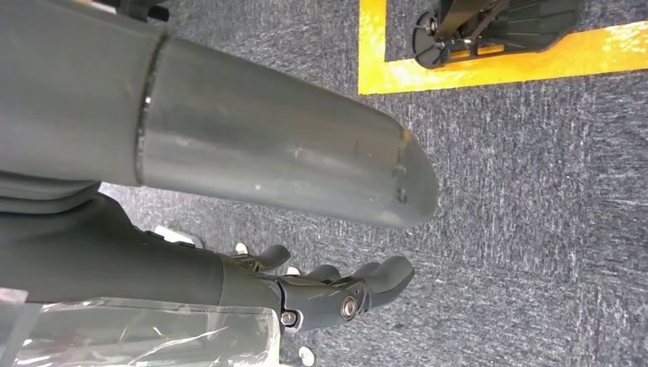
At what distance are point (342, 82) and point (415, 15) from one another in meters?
0.194

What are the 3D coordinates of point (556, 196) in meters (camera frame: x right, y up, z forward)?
(0.364, -0.014, 0.507)

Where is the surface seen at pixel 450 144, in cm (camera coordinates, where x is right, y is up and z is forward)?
(23.2, 8.0, 59.9)

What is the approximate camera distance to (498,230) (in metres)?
0.561

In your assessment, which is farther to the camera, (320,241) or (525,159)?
(320,241)

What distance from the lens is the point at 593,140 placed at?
1.557 feet

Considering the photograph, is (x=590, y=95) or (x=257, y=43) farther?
(x=257, y=43)

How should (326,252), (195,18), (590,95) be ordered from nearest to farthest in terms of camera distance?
(590,95)
(326,252)
(195,18)

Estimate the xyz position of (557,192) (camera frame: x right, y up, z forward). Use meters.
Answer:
(0.364, -0.007, 0.506)

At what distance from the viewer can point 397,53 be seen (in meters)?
0.644

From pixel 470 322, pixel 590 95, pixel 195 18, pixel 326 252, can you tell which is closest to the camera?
pixel 590 95

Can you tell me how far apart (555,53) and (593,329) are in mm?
422

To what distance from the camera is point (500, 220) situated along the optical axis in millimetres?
559

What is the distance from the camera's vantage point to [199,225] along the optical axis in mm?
1113

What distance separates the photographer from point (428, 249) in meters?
0.641

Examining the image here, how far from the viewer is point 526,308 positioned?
0.545 meters

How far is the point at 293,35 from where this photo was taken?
80.0 centimetres

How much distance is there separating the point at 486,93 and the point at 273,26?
55.1 centimetres

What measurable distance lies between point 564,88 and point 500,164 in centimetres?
14.1

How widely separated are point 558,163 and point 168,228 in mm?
1224

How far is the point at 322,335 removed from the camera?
2.702 ft

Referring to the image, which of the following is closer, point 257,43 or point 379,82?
point 379,82

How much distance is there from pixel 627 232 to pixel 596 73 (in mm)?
230
